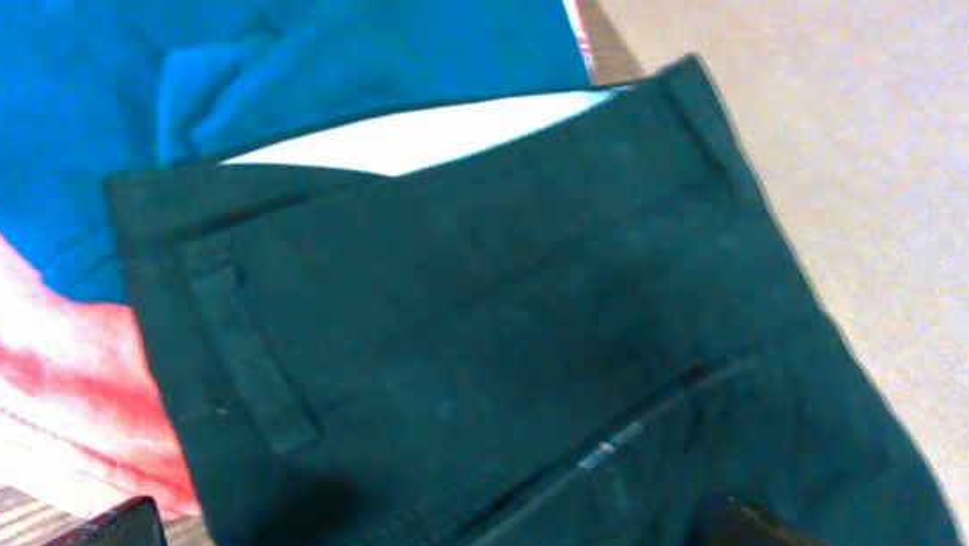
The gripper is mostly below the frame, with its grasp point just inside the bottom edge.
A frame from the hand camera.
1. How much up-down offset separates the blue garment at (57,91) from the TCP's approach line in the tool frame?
Up: 63mm
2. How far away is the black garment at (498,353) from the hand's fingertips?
Approx. 72mm
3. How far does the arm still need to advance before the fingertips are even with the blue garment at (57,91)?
Approx. 85mm
